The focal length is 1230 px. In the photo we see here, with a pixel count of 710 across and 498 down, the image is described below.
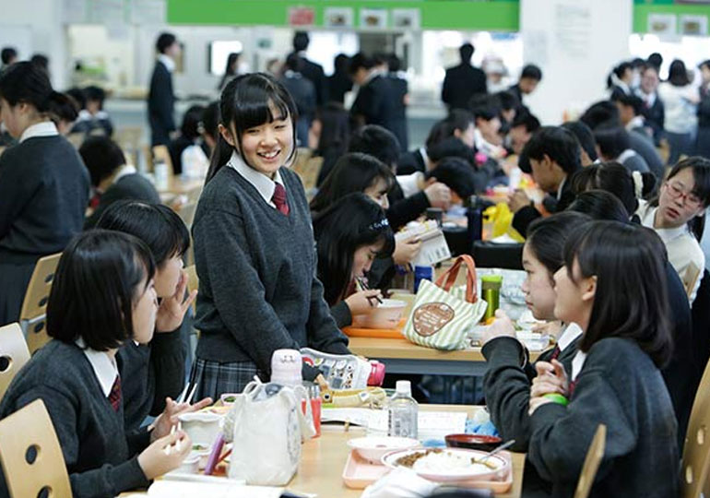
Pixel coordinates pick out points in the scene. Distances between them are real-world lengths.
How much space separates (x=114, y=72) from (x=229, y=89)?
33.7ft

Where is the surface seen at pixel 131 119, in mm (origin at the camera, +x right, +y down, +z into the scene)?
(-2299, -1332, 12609)

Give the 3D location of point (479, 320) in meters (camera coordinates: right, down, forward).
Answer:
(0.35, 0.20, 3.50)

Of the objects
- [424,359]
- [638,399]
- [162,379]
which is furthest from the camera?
[424,359]

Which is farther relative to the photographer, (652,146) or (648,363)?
(652,146)

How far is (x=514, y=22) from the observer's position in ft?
37.6

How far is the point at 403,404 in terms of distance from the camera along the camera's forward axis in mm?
2562

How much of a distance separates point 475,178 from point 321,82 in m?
5.28

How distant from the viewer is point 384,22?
1152 centimetres

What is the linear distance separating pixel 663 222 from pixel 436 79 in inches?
340

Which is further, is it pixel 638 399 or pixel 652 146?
pixel 652 146

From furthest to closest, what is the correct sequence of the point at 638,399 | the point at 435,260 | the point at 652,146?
the point at 652,146 > the point at 435,260 > the point at 638,399

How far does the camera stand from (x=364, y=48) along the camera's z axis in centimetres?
1241

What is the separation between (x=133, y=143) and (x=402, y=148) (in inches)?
108

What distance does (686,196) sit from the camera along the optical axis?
4.10 metres

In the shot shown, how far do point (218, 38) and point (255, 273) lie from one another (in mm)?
9943

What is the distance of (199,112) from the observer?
841 centimetres

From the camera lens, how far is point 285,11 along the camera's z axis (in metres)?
11.5

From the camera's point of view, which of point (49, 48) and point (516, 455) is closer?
point (516, 455)

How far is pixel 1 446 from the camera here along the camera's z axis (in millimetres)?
2072

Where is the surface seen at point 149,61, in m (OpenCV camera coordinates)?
(-2.13, -1.94, 12.70)

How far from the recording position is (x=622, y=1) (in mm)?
11375

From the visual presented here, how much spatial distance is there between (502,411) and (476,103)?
7.29 m
